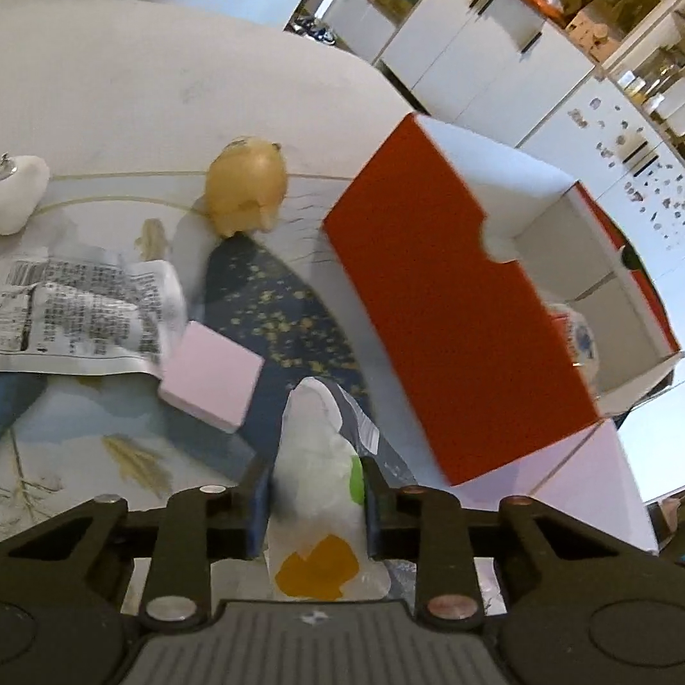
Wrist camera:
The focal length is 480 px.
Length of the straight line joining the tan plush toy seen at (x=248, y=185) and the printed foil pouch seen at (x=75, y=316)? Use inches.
The segment joining the tan plush toy seen at (x=248, y=185) and the printed foil pouch seen at (x=75, y=316) has a length of 4.8 inches.
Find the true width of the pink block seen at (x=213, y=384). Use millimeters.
Side to side, the width of the pink block seen at (x=213, y=384) is about 43 millimeters.
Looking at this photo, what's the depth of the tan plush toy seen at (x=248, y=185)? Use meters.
The distance from the camera to the tan plush toy seen at (x=248, y=185) is 0.259 meters.
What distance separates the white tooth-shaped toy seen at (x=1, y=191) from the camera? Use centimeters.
The white tooth-shaped toy seen at (x=1, y=191) is at a depth of 19.4 centimeters.
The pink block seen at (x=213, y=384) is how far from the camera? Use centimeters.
Looking through the camera, the pink block seen at (x=213, y=384) is about 22.2 centimeters away.
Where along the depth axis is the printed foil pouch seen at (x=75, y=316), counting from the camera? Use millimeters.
The distance from the camera to the printed foil pouch seen at (x=75, y=316) is 194 millimeters.
